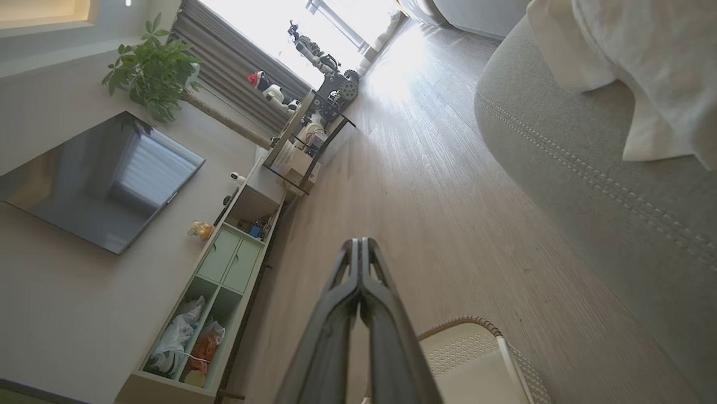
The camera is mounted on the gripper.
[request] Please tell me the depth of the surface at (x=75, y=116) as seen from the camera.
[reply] Approx. 2.08 metres
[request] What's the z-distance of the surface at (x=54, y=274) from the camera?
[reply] Approx. 1.37 metres
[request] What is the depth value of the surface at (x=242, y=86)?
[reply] Approx. 3.43 metres
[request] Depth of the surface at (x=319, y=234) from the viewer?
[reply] Approx. 1.62 metres
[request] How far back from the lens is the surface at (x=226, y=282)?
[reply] Approx. 1.57 metres
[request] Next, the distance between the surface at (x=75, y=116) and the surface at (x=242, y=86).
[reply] Approx. 1.73 metres
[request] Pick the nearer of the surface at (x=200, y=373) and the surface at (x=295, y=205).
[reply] The surface at (x=200, y=373)
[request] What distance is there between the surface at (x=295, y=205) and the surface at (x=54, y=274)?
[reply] Approx. 1.60 metres
